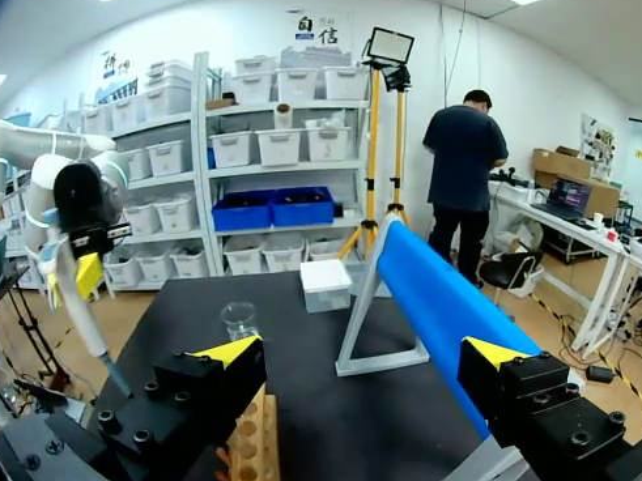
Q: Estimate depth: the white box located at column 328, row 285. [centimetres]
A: about 59.1 centimetres
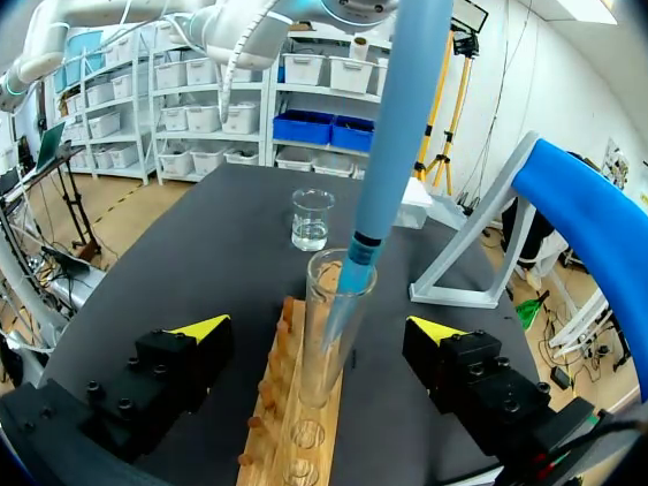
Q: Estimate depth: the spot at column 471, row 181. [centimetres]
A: about 218.0 centimetres
